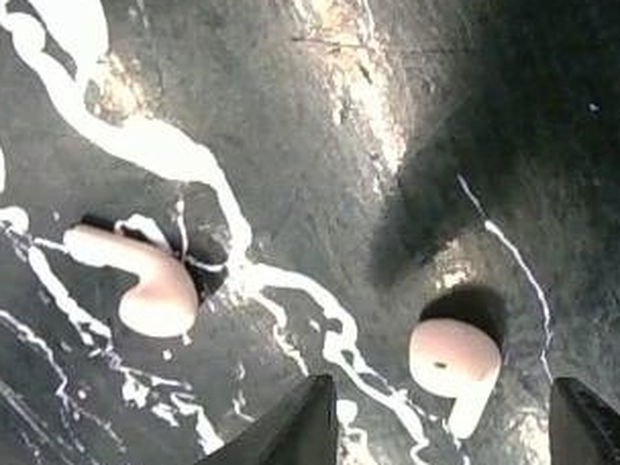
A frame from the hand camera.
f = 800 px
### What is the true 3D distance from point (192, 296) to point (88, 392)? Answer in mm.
55 mm.

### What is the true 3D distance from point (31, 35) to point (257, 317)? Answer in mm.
70 mm.

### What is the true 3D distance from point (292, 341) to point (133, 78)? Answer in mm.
63 mm.

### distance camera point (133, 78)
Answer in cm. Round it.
16 cm.

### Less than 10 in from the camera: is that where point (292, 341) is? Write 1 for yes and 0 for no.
1

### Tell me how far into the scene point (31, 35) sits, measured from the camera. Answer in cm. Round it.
16 cm.

